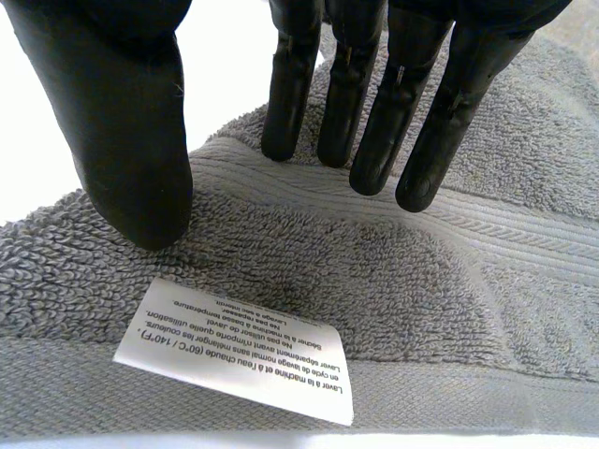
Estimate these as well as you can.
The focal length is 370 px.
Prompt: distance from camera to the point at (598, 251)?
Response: 19.3cm

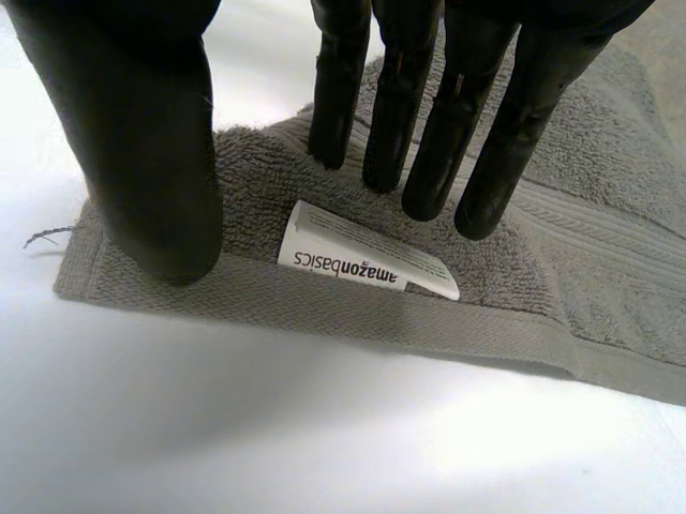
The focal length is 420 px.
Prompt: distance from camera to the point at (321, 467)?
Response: 12.4cm

